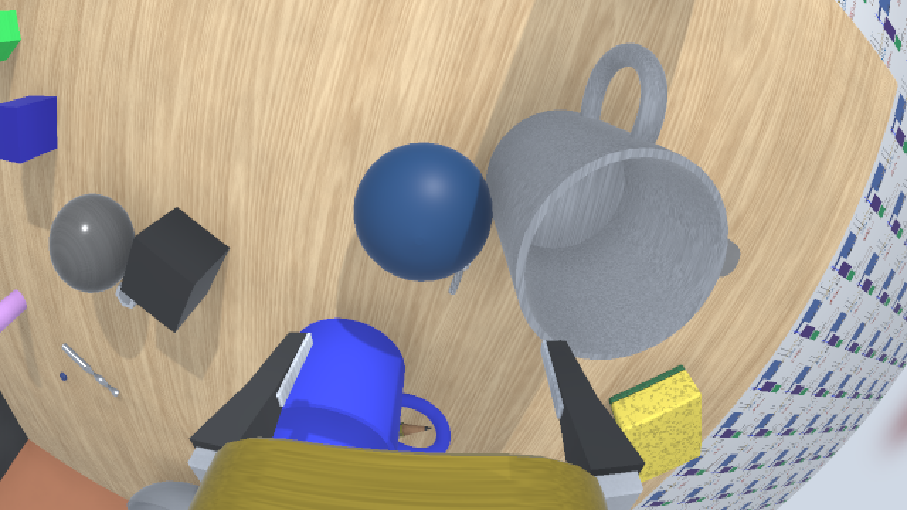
gripper has to go left to reach the cube located at (172, 268)? Yes or no? -> yes
what sideways move puts the gripper in line with the cube located at (30, 128) in centimetres? Use a full sentence. -> For the fingers to line up with the cube located at (30, 128), the hand should shift 28.7 cm to the left.
What offset, measured in the gripper's frame, separates the fingertips from the sponge located at (662, 421) in centimetres? Use a full sentence. -> Relative to the gripper's fingertips, the sponge located at (662, 421) is positioned 17.3 cm to the right, 15.4 cm down and 8.7 cm forward.
What is the separation between the fingertips and the bolt located at (457, 281) in centimetres? Reply in plain English. -> Distance from the fingertips to the bolt located at (457, 281): 11.6 cm.
Please give the horizontal and the vertical move that line up the jaws with the mug located at (353, 387). Give it in centimetres. Use a full sentence. -> In the plane normal to the approach direction, the tool must move to align with the mug located at (353, 387) by 4.7 cm to the left and 7.6 cm down.
How far ahead along the tool axis is the ball located at (423, 211) from the TCP in centimetres? Use a full sentence. -> The fingertips would come level with the ball located at (423, 211) after a forward move of 4.9 cm.
Is the robot's tool lined up with the ball located at (423, 211), allowing 1.1 cm of error? Yes or no? -> no
What forward advance puts the fingertips level with the ball located at (91, 242) in centimetres? Use a full sentence. -> Projected onto the approach axis, the distance from the fingertips to the ball located at (91, 242) comes to 5.2 cm.
